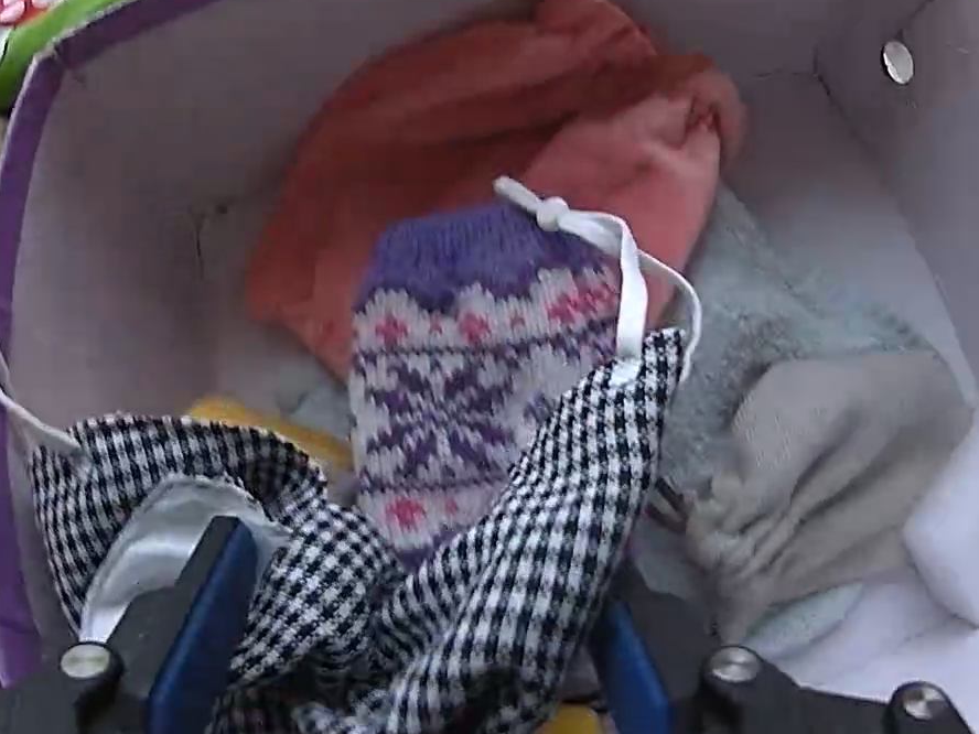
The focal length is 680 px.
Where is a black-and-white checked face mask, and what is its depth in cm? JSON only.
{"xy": [388, 689], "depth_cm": 10.2}
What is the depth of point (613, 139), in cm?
19.8
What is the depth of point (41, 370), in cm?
15.7
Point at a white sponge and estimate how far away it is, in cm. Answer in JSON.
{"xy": [976, 564], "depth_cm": 15.3}
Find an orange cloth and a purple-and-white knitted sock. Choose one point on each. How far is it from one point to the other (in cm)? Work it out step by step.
Orange cloth: pixel (566, 101), depth ~ 20.7 cm
Purple-and-white knitted sock: pixel (486, 316), depth ~ 17.6 cm
Offset in the image plane ~ 7.8 cm
Depth offset = 20.7 - 17.6 = 3.1 cm
Total distance = sqrt(offset in the image plane**2 + depth offset**2) = sqrt(7.8**2 + 3.1**2) = 8.4 cm
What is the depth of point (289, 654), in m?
0.105
